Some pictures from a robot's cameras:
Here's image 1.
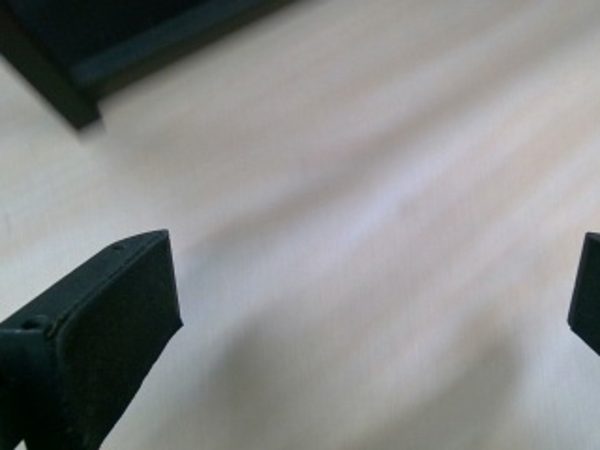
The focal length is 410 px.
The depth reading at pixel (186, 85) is 15.3 cm.
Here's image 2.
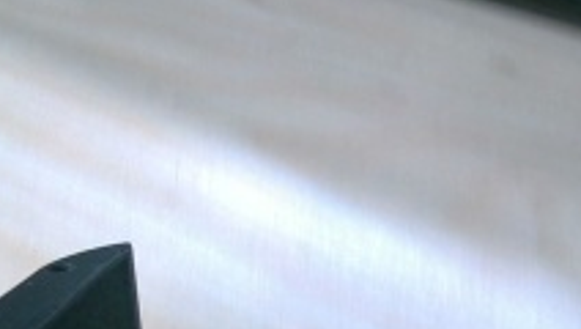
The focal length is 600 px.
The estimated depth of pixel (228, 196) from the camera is 15.6 cm.
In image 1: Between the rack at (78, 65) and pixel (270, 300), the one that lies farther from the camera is the rack at (78, 65).
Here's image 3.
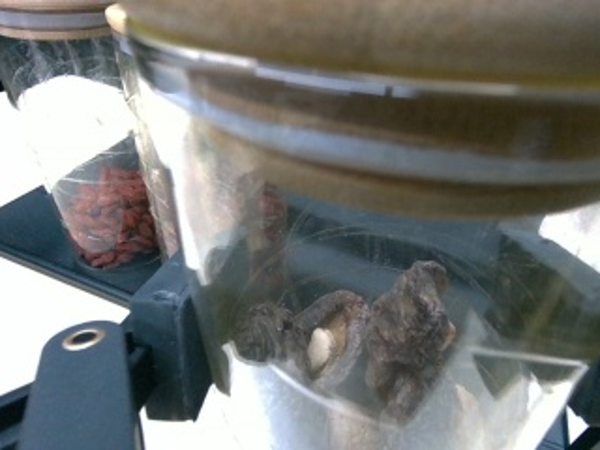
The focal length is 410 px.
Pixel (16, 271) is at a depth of 28.3 cm.
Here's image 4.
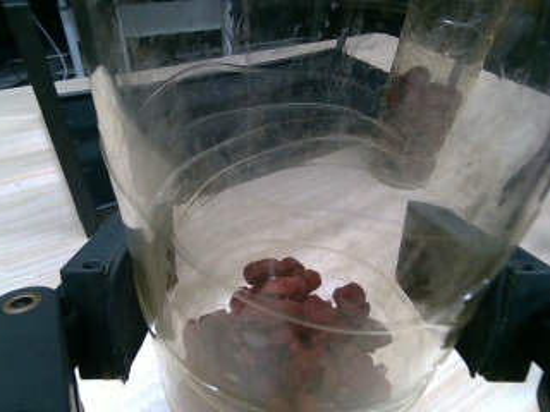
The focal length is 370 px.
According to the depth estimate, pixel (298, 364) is 6.6 cm from the camera.
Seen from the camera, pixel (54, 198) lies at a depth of 26.1 cm.
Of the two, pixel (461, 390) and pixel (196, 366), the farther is pixel (461, 390).
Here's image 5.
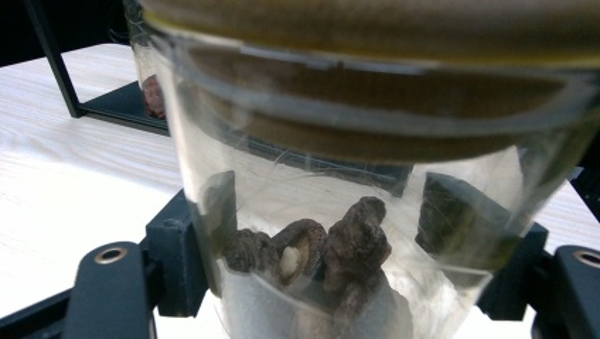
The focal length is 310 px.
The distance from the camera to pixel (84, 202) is 25.5 cm.
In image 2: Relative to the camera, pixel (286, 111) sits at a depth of 17.2 cm.
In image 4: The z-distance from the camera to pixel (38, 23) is 177.4 cm.
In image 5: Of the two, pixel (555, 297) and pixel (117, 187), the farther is pixel (117, 187).
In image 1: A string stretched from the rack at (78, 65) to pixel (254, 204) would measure 7.8 cm.
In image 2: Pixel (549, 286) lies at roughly 12.8 cm from the camera.
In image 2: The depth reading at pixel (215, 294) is 13.8 cm.
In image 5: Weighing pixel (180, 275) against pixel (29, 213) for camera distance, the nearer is pixel (180, 275).
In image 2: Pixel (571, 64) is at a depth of 17.1 cm.
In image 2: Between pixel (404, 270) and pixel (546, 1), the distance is 10.0 cm.
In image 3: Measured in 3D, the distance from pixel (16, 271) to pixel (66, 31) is 17.3 cm.
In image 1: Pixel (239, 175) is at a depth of 13.7 cm.
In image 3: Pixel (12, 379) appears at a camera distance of 22.2 cm.
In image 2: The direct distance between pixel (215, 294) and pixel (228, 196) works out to 2.8 cm.
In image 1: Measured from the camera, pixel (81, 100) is 13.6 cm away.
